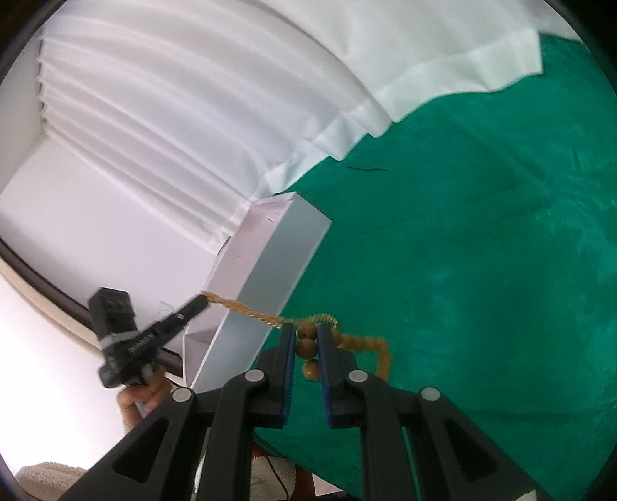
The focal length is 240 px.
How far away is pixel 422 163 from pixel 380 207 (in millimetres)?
109

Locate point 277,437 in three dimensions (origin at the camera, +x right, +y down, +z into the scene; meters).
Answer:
(-0.045, 0.267, 0.294)

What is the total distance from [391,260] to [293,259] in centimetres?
22.2

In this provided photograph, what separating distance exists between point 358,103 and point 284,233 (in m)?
0.367

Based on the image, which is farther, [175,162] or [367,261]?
[175,162]

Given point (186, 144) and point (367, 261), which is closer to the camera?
point (367, 261)

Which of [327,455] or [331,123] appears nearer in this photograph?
[327,455]

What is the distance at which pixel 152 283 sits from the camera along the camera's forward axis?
1099 mm

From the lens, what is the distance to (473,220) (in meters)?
0.226

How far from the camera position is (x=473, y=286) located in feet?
0.647

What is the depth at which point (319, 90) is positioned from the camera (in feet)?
1.582

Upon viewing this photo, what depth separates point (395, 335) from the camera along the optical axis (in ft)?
0.813

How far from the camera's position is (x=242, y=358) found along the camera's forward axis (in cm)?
46.1

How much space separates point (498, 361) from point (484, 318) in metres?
0.045

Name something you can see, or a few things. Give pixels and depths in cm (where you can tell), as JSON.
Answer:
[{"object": "wooden bead necklace", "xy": [308, 343]}, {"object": "white box", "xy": [285, 261], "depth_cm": 47.1}, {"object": "green cloth", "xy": [482, 289], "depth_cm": 18.8}]

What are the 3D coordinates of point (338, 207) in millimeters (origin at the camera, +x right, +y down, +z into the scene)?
(68, -121, 490)

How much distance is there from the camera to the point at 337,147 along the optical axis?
59.5 cm

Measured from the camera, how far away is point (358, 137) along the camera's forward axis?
58.2 cm
